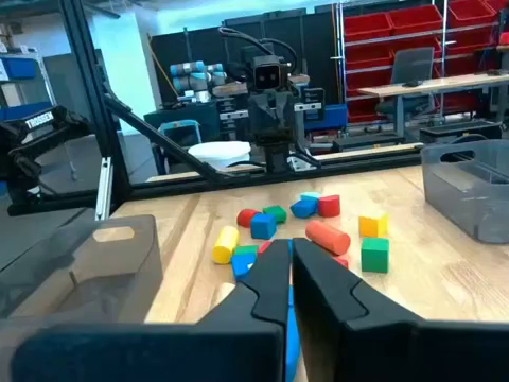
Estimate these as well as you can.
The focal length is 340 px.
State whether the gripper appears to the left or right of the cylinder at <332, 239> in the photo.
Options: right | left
left
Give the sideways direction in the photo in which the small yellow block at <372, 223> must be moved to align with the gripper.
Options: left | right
left
